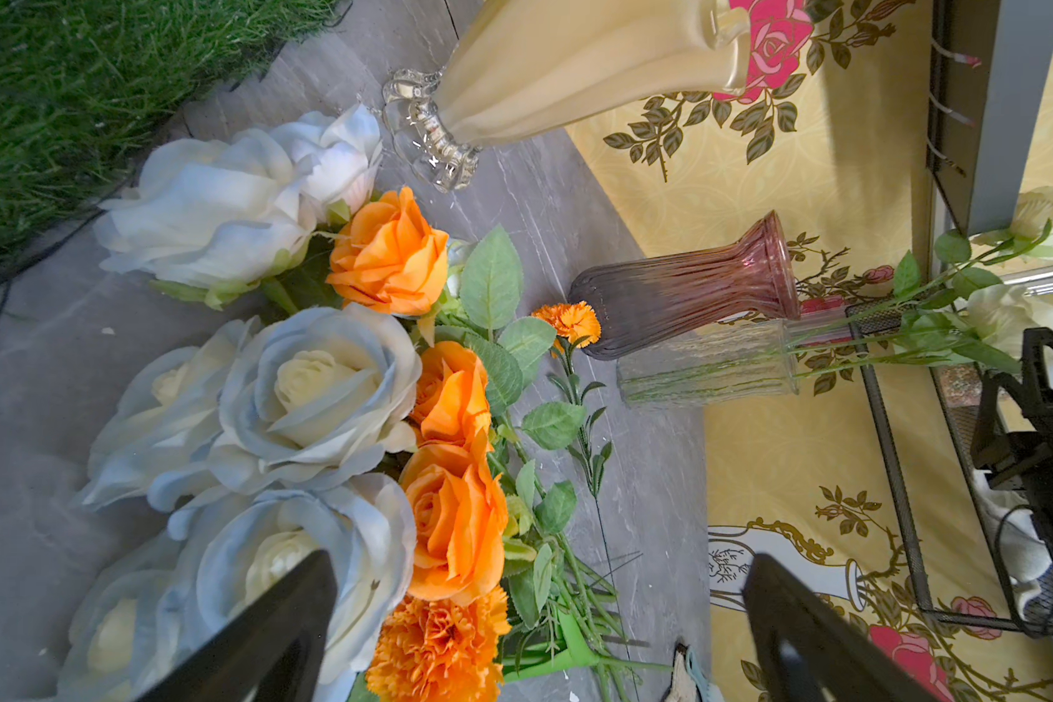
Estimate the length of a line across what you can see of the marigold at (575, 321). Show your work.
Actual span ≈ 5.8 cm
Edges: (554, 305), (598, 339)
Apparent span = sqrt((598 - 554)^2 + (339 - 305)^2) = 56 px
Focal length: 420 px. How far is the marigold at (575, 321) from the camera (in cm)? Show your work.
Distance = focal length * actual span / apparent span = 420 * 5.8 / 56 = 43.5 cm
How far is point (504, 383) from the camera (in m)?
0.276
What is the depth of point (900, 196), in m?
0.609
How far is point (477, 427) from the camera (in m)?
0.231
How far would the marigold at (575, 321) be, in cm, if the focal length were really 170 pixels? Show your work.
Distance = focal length * actual span / apparent span = 170 * 5.8 / 56 = 17.6 cm
